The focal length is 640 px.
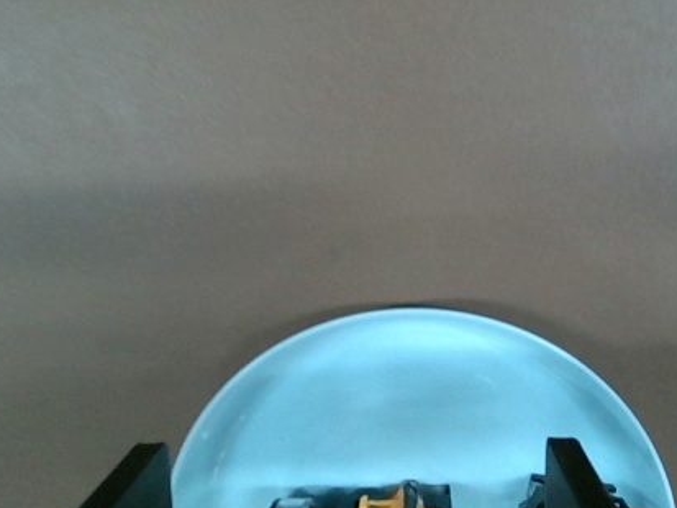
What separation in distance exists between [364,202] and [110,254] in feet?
0.318

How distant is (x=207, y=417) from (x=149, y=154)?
0.317 ft

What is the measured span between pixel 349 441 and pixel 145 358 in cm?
8.4

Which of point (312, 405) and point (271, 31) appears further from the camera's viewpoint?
point (312, 405)

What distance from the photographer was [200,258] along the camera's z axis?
240mm

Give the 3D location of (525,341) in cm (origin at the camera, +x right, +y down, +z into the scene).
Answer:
(6.5, 3.0, 21.7)

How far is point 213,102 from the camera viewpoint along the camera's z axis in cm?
22.8

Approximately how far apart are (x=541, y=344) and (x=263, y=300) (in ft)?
0.333

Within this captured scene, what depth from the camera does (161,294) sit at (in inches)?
9.66

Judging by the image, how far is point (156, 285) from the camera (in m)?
0.245

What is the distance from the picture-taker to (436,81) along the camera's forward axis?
0.216m

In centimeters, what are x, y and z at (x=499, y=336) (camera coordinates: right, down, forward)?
(5.6, 2.9, 22.0)

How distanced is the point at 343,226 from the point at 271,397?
0.070 metres

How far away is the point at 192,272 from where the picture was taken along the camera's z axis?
0.242 metres

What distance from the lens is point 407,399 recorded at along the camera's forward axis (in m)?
0.238

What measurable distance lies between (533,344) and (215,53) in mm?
151

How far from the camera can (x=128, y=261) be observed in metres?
0.245

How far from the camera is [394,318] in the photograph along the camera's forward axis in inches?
8.91

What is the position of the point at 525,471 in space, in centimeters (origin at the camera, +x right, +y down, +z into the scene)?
(7.0, 8.1, 23.6)

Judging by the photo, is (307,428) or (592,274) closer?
(592,274)

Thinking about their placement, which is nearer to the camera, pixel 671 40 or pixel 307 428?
pixel 671 40
